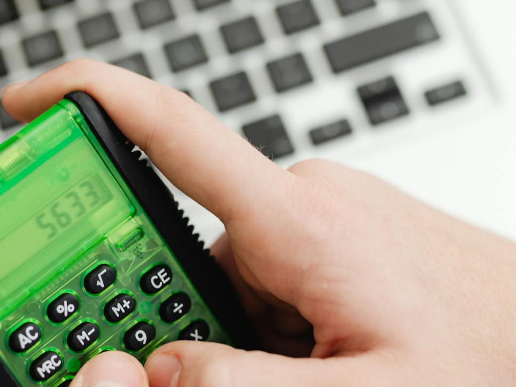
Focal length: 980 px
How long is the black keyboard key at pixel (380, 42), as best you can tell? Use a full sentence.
The longest side of the black keyboard key at pixel (380, 42) is approximately 3.6 centimetres.
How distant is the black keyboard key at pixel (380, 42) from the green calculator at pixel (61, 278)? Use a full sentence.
The black keyboard key at pixel (380, 42) lies at a distance from the green calculator at pixel (61, 278) of about 13.9 centimetres.
